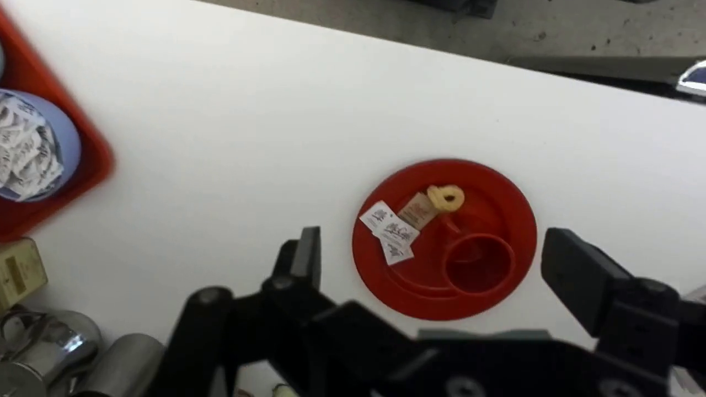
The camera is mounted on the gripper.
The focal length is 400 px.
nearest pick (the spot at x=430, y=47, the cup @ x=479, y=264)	cup @ x=479, y=264
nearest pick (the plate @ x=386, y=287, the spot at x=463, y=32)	plate @ x=386, y=287
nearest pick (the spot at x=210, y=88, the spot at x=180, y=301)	spot at x=210, y=88
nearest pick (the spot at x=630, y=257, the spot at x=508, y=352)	spot at x=508, y=352
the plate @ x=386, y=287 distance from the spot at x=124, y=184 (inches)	16.8
